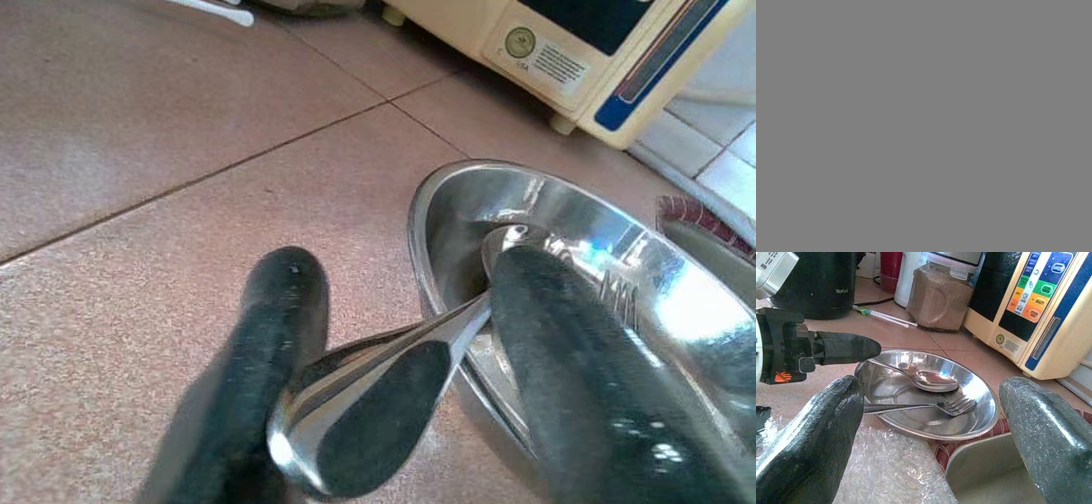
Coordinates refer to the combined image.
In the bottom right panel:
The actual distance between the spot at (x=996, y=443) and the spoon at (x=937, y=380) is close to 11cm.
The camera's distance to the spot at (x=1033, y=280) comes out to 33cm.
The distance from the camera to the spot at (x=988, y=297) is 42cm.
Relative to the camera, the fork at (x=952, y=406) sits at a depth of 26cm.
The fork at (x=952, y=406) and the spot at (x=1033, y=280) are 25cm apart.
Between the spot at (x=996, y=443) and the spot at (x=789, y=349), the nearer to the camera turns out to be the spot at (x=789, y=349).
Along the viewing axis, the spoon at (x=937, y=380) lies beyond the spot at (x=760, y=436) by 14cm.
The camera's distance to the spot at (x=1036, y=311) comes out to 33cm.
